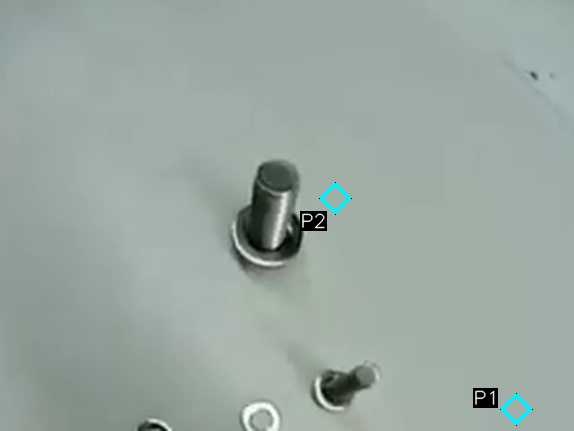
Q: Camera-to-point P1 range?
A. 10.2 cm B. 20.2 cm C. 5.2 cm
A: B. 20.2 cm
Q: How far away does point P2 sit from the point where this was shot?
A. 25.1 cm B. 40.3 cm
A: A. 25.1 cm
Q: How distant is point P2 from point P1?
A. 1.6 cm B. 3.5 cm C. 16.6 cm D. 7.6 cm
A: C. 16.6 cm
